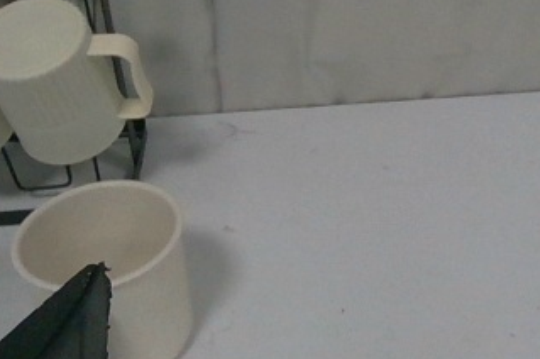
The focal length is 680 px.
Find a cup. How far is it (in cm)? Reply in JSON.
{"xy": [122, 226], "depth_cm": 41.8}
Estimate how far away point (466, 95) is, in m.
0.677
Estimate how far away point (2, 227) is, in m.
0.518
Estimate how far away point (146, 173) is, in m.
0.576
